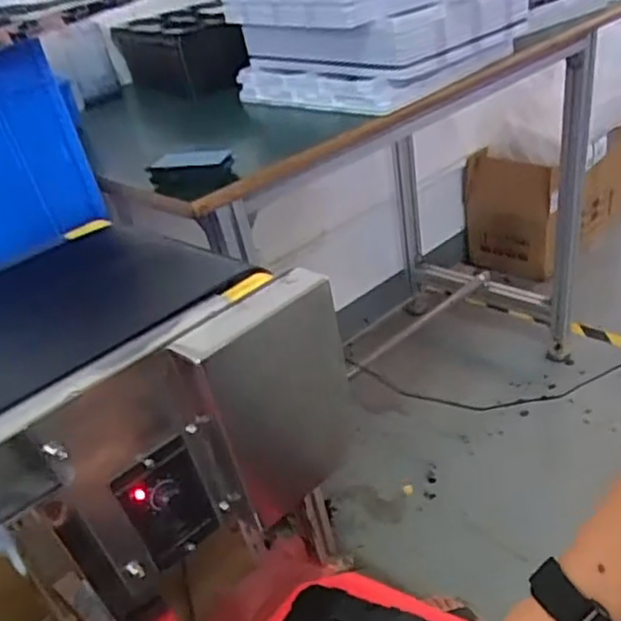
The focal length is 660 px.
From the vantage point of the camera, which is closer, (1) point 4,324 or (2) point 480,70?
(1) point 4,324

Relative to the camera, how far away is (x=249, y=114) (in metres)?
1.086

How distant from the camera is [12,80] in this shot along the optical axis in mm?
719

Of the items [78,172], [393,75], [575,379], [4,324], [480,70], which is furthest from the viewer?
[575,379]

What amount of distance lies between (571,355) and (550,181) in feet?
1.898

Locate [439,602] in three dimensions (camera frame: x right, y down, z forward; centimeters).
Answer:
(22.5, 50.8, 105.0)

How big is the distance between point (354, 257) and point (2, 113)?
1227mm

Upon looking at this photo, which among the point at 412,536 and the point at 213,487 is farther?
the point at 412,536

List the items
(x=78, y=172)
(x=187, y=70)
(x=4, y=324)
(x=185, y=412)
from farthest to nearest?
(x=187, y=70)
(x=78, y=172)
(x=4, y=324)
(x=185, y=412)

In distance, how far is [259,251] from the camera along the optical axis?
1642 mm

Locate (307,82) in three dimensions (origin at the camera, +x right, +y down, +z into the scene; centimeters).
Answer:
(0.6, -29.4, 102.0)

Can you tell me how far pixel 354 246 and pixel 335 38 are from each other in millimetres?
913

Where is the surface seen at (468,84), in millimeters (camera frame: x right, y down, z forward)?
(240, -313, 1054)

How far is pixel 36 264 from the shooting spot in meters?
0.604

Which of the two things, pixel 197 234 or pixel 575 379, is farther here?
pixel 575 379

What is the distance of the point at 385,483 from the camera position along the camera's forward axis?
1380 millimetres

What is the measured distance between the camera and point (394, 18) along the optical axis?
930mm

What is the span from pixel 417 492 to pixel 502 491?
0.599 feet

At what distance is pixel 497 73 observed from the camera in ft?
3.630

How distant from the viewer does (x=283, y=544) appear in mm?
1201

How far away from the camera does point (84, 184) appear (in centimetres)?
82.3

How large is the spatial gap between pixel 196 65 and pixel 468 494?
2.999ft

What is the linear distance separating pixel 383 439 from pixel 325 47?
87.4 centimetres
